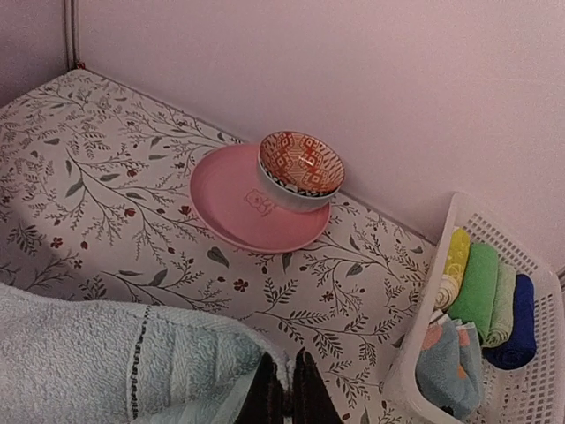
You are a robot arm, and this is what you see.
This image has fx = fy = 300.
**Find the depth of the surface at (414, 56).**
33.4 cm

**Which is the far one, the surface at (493, 53) or the surface at (465, 201)?**
the surface at (465, 201)

**Could you work out the distance between the surface at (414, 56) and the surface at (263, 82)?**
23.3 cm

**Let me know the depth of the surface at (455, 246).**
38.8 cm

